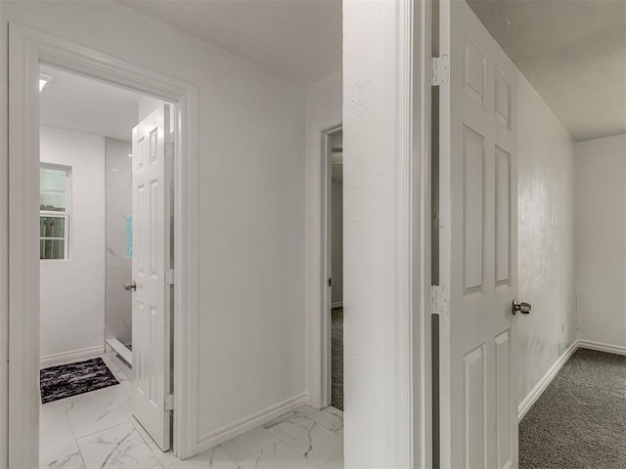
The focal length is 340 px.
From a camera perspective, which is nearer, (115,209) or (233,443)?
(233,443)

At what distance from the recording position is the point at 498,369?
143 centimetres

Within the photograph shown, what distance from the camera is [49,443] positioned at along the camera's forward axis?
2131 millimetres

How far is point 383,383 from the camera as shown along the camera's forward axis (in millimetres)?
1016

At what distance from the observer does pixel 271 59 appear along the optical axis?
2270mm

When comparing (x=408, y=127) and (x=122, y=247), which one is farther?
(x=122, y=247)

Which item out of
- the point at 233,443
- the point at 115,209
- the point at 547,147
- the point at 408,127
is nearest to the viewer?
the point at 408,127

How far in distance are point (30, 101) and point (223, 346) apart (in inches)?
62.9

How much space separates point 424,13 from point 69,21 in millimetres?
1597

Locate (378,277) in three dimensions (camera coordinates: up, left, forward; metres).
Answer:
(-0.13, -0.20, 1.04)

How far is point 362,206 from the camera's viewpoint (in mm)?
1082

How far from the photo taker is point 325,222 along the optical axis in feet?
8.60

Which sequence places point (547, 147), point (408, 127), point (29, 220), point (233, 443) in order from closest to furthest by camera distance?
point (408, 127) → point (29, 220) → point (233, 443) → point (547, 147)

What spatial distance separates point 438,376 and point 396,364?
0.22m

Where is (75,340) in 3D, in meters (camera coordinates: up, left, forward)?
(-1.15, 2.58, 3.71)

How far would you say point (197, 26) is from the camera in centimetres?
190

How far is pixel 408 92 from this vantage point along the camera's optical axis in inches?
38.8

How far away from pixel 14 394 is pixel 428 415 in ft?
5.39

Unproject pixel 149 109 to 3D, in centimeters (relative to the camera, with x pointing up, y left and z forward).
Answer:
(94, 123, 256)

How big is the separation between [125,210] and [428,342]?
4.07 meters

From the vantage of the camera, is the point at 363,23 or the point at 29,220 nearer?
the point at 363,23

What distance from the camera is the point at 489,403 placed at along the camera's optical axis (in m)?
1.34

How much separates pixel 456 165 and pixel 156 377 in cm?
205
